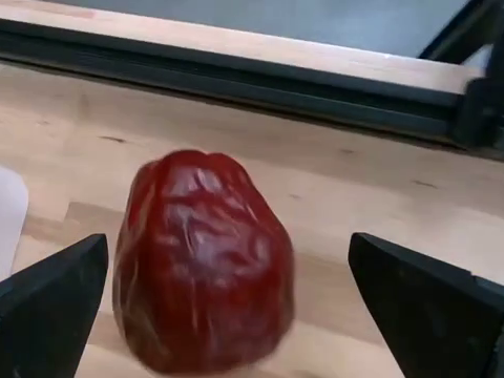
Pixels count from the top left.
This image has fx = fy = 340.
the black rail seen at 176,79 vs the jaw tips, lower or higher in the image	higher
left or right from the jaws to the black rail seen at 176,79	left
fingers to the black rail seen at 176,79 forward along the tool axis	10 centimeters
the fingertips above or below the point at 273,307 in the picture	above
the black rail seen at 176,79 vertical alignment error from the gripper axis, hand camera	5 centimeters up
